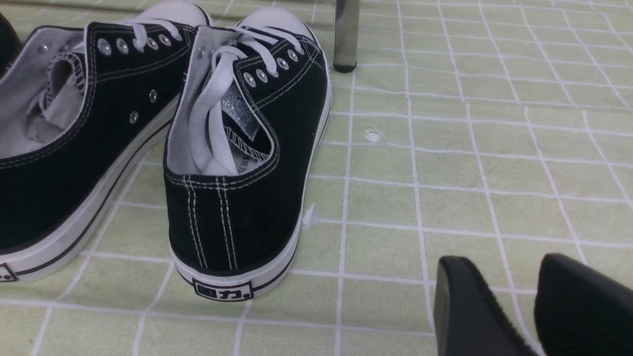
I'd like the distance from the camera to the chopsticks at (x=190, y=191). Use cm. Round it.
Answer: no chopsticks visible
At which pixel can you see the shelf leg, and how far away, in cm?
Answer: (x=346, y=34), 40 cm
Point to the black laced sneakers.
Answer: (x=237, y=148)
